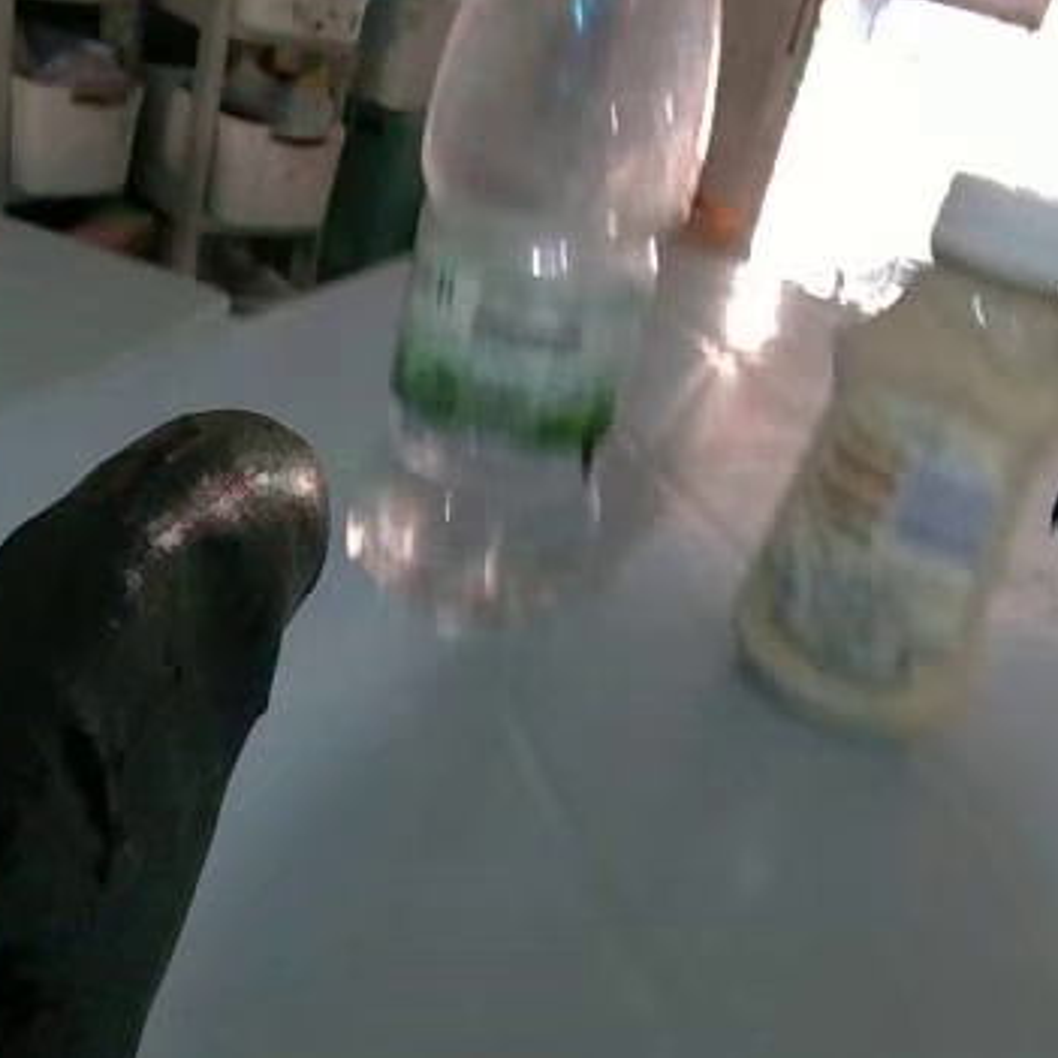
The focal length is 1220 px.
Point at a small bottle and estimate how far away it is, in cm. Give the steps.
Location: (902, 486)
Opposite edges: (827, 718), (1026, 194)
Apparent span = √((1026 − 827)² + (718 − 194)²) = 561 px
Physical span ≈ 12.5 cm
Depth = focal length × physical span ÷ apparent span = 1220 × 12.5 ÷ 561 = 27.2 cm
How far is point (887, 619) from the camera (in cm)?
27.3
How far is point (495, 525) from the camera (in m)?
0.269
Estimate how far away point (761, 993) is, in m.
0.204
